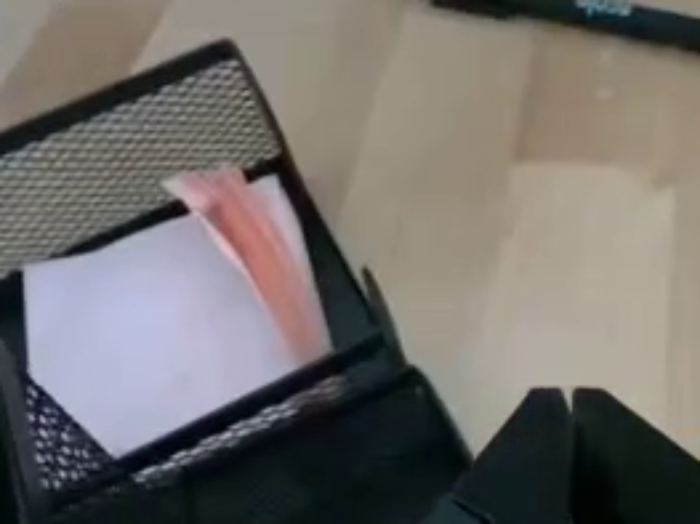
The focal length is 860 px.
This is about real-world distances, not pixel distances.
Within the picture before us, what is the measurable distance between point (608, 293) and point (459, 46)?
112 millimetres

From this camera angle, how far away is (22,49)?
13.37 inches

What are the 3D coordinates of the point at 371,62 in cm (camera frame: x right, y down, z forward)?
(0.8, -6.8, 29.5)

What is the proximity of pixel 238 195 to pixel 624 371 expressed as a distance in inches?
4.35

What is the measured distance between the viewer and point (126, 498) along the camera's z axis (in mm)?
162

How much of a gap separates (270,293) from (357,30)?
0.416ft

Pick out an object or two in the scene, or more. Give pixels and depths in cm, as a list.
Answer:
- pen (626, 17): 27.4 cm

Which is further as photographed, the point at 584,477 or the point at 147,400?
the point at 147,400

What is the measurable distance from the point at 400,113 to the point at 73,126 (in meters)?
0.099

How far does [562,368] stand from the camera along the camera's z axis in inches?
8.27

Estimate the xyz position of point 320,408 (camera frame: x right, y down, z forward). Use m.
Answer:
(-0.005, 0.029, 0.174)

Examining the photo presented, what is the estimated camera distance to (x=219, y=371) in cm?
21.6

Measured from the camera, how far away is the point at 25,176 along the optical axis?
0.235m

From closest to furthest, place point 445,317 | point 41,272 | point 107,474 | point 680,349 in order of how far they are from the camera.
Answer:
point 107,474
point 680,349
point 445,317
point 41,272

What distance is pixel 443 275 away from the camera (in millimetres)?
235

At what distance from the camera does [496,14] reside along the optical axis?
0.967ft

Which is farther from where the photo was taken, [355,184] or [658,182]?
[355,184]

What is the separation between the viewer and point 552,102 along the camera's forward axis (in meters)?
0.266
